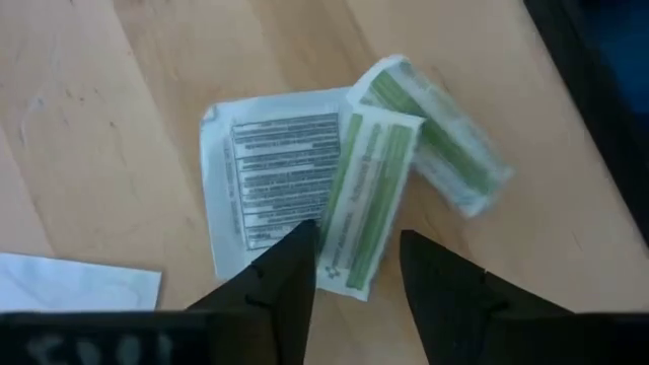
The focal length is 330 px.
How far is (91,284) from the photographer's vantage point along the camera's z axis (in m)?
0.102

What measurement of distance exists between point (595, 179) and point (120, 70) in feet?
0.580

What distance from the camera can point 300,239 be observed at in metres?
0.095

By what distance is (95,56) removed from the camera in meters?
0.110

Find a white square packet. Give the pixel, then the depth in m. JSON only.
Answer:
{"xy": [266, 183], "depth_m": 0.110}

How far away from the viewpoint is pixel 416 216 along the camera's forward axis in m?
0.115

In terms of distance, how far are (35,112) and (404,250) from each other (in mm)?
126

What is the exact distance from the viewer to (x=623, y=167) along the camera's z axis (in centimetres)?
12.4

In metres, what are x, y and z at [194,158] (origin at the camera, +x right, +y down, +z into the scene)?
(-0.045, -0.009, 0.110)

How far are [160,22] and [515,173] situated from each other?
138mm

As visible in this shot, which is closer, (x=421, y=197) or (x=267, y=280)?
(x=267, y=280)

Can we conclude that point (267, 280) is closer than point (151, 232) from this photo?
Yes

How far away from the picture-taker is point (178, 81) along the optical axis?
0.366 feet

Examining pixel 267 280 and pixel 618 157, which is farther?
pixel 618 157

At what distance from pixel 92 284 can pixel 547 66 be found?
0.585 feet

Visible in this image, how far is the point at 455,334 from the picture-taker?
0.069 meters

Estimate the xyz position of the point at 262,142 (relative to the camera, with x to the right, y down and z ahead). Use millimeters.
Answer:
(-22, -14, 111)

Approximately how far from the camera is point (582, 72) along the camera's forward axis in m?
0.126
